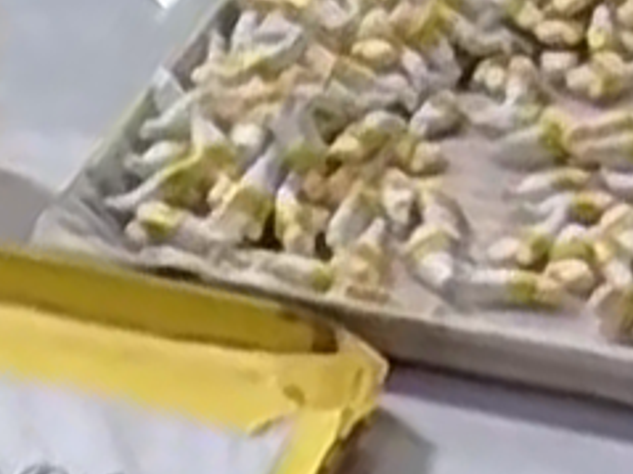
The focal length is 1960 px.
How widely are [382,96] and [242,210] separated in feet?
0.19

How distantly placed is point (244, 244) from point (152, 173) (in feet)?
0.09

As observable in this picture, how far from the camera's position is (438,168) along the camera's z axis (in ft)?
1.35

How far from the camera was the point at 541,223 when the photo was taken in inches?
15.23

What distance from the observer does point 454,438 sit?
344mm

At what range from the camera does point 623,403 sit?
345 mm

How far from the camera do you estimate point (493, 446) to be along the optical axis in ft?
1.12

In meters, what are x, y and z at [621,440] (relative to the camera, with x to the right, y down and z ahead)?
(0.054, 0.036, 0.343)

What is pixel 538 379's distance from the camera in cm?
34.8

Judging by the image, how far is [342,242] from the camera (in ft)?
1.26

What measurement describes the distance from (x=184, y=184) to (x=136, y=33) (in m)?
0.10

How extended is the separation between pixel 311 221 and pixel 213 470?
6.7cm

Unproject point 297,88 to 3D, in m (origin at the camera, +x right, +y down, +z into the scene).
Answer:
(-0.004, -0.031, 0.408)

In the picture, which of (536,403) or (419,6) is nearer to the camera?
(536,403)

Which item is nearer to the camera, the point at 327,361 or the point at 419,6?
the point at 327,361

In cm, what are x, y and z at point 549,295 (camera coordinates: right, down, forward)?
(4.4, 1.1, 37.2)

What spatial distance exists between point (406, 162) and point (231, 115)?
39mm

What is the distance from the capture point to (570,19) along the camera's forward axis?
0.45 m

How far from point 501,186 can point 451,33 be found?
0.177 feet

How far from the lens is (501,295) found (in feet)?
1.22

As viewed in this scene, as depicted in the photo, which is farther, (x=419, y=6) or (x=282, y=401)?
(x=419, y=6)
